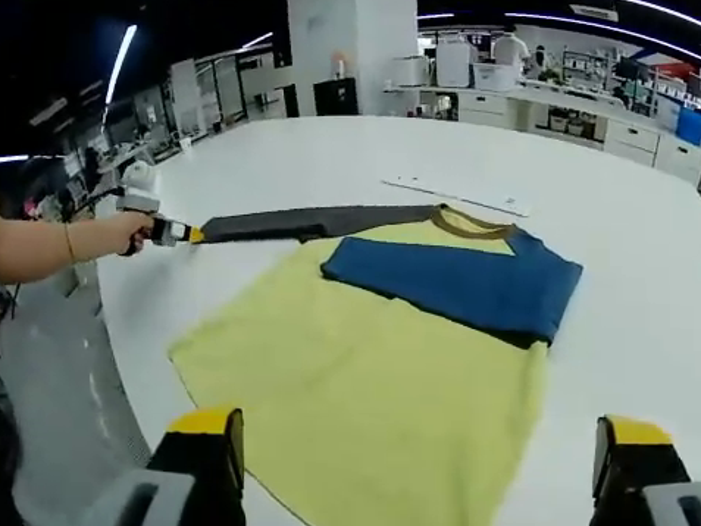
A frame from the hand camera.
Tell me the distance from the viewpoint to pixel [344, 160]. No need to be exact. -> Pixel [344, 160] appears at a camera distance of 77 centimeters.
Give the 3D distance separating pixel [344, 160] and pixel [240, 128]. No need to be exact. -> The real-world distance between pixel [344, 160] and pixel [240, 128] is approximately 132 centimeters.
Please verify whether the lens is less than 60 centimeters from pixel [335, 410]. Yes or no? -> yes
